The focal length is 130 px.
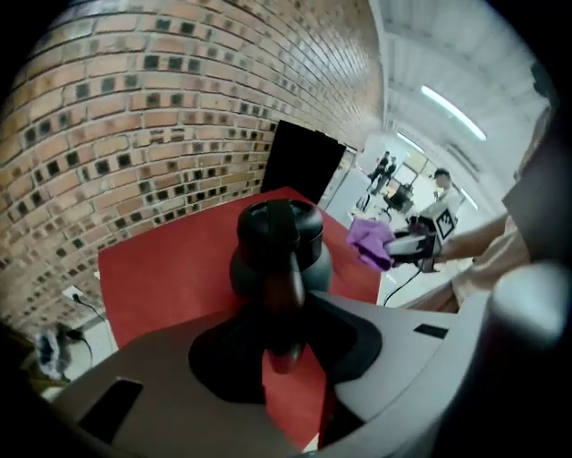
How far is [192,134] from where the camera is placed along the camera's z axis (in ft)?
1.312

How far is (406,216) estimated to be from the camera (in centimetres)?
353.8

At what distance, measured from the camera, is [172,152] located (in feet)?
1.264

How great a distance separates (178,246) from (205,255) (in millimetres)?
75

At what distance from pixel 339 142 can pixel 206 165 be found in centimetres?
60.4

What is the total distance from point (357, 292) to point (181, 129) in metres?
0.807

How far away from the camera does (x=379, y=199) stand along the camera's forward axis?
159.09 inches

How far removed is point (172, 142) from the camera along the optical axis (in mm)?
359

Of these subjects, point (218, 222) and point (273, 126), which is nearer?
point (218, 222)

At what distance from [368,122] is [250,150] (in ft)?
9.378

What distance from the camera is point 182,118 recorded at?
0.332 m

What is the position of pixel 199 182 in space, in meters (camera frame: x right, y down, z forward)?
(-0.385, -0.194, 0.566)

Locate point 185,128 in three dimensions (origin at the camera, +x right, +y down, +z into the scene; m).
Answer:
(-0.346, -0.346, 0.363)

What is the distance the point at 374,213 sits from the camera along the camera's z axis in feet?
11.215

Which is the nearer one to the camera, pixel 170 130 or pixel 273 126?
pixel 170 130

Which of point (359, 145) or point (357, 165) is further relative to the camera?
point (359, 145)

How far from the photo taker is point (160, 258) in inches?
9.68

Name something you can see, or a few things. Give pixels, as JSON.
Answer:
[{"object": "black round kettle", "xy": [278, 236]}]
